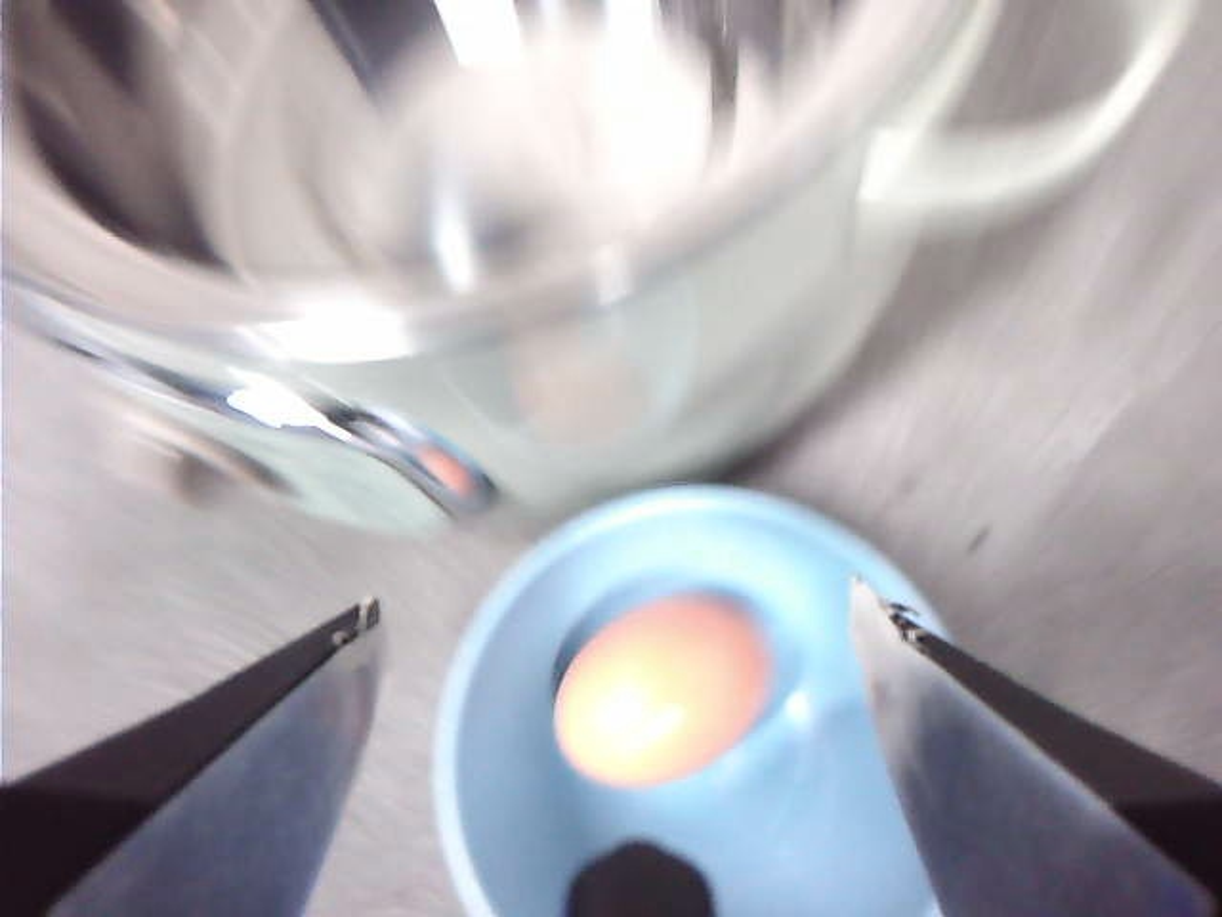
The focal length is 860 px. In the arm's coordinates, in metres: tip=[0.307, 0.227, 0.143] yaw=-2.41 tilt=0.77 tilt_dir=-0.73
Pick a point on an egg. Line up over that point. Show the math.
Egg: at (669, 686)
Where the gripper would land: (661, 694)
Gap right in the picture: about 0.002 m
Gap up in the picture: about 0.002 m
Picture right, in the arm's axes = (cos(yaw), sin(yaw)) = (cos(-2.41), sin(-2.41)) = (-0.744, -0.668)
Picture up, in the arm's axes = (-sin(yaw), cos(yaw)) = (0.668, -0.744)
Move = gap right * picture right + gap up * picture up = 0.002 * (-0.744, -0.668) + 0.002 * (0.668, -0.744) = (0.000, -0.003) m
New position = tip + move = (0.307, 0.227) + (0.000, -0.003) = (0.307, 0.224) m
Distance to move = sqrt(0.000^2 + (-0.003)^2) = 0.003 m
Lined up already (within 0.02 m)? 0.003 < 0.02, so yes
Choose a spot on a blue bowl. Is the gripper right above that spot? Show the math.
Blue bowl: at (791, 826)
Where the gripper would land: (661, 694)
Gap right in the picture: about 0.033 m
Gap up in the picture: about -0.031 m
Picture right, in the arm's axes = (cos(yaw), sin(yaw)) = (cos(-2.41), sin(-2.41)) = (-0.744, -0.668)
Picture up, in the arm's axes = (-sin(yaw), cos(yaw)) = (0.668, -0.744)
Move = gap right * picture right + gap up * picture up = 0.033 * (-0.744, -0.668) + (-0.031) * (0.668, -0.744) = (-0.045, 0.001) m
New position = tip + move = (0.307, 0.227) + (-0.045, 0.001) = (0.262, 0.228) m
Distance to move = sqrt((-0.045)^2 + 0.001^2) = 0.045 m
Lined up (within 0.02 m)? 0.045 >= 0.02, so no
